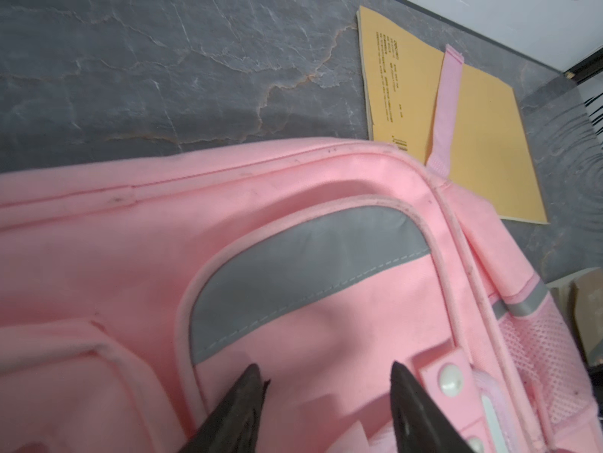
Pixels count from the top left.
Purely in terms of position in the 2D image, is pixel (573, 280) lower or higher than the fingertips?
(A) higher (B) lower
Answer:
(A) higher
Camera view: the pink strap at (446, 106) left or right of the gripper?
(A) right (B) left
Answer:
(A) right
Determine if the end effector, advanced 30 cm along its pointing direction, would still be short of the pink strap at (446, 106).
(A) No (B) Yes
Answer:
(A) No
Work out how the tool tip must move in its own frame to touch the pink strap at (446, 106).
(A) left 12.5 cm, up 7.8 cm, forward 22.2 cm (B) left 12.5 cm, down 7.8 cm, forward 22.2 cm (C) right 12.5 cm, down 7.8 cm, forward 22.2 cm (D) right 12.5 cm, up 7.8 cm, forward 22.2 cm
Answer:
(D) right 12.5 cm, up 7.8 cm, forward 22.2 cm
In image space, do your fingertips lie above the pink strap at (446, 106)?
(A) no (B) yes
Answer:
(A) no
